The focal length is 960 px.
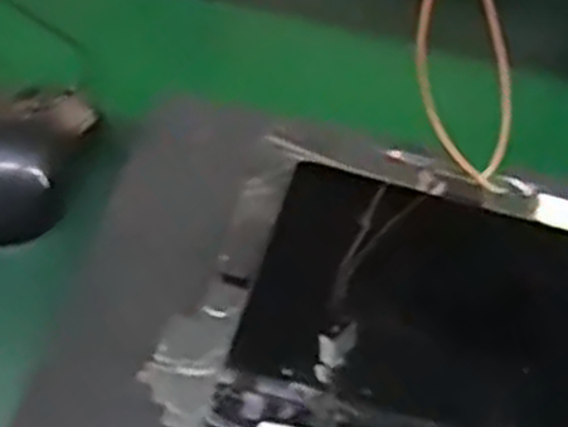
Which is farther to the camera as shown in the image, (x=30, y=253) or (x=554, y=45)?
(x=554, y=45)

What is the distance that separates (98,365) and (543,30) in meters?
0.52

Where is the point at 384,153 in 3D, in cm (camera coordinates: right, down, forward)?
(5.8, -3.5, 55.9)

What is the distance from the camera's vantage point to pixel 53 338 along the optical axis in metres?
0.47

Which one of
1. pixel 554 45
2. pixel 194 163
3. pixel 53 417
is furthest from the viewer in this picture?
pixel 554 45

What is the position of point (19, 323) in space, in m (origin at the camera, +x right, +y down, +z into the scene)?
(-0.135, 0.056, 0.484)

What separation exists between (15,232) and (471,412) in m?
0.48

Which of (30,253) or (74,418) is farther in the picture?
(30,253)

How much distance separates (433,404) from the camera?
86.3 centimetres

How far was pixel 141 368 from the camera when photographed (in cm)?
44.8

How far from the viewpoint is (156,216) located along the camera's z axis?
1.653ft

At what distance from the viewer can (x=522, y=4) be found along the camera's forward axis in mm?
787

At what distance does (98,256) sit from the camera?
493mm

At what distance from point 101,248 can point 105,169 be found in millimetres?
58

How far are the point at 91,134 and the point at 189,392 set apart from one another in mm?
176

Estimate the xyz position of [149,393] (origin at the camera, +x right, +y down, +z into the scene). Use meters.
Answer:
(-0.063, 0.084, 0.440)

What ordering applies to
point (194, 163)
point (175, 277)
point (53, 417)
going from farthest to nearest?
point (194, 163)
point (175, 277)
point (53, 417)

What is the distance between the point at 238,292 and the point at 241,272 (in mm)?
12

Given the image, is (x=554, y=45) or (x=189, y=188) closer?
(x=189, y=188)

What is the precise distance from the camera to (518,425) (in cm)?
83.0

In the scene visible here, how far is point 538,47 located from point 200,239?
0.44 meters

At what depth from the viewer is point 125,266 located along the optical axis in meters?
0.49

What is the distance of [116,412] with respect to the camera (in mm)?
435
